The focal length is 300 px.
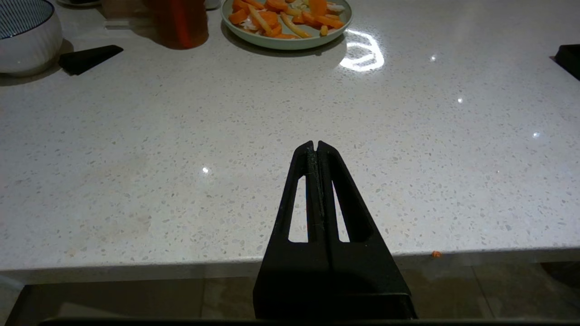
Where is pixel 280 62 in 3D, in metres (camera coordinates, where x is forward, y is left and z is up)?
(0.386, 0.011, 0.137)

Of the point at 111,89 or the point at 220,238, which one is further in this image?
the point at 111,89

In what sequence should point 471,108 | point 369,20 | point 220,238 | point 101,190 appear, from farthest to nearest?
point 369,20 → point 471,108 → point 101,190 → point 220,238

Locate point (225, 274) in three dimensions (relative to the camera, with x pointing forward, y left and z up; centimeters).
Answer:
(22.7, 4.8, -8.1)

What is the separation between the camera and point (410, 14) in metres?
0.509

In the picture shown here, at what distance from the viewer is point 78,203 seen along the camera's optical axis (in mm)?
246

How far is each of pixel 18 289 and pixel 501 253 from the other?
0.369m

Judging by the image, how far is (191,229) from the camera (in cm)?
23.3

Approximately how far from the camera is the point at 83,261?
215 mm

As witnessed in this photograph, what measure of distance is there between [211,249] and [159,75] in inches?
9.76

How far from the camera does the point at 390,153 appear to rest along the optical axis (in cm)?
28.9

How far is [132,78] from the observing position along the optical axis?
0.360 metres

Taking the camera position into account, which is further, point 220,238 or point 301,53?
point 301,53

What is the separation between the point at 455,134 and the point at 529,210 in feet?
0.317

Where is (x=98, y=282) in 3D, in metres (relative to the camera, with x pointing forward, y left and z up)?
(0.230, 0.148, -0.089)

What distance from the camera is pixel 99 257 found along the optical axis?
0.217 m

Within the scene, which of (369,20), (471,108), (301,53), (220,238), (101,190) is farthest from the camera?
(369,20)

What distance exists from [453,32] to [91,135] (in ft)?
1.718

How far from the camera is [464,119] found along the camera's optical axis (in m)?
0.325

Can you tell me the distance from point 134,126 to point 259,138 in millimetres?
131

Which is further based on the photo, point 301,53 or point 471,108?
point 301,53

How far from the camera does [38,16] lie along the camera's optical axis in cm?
35.7

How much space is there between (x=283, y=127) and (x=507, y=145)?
0.753 ft
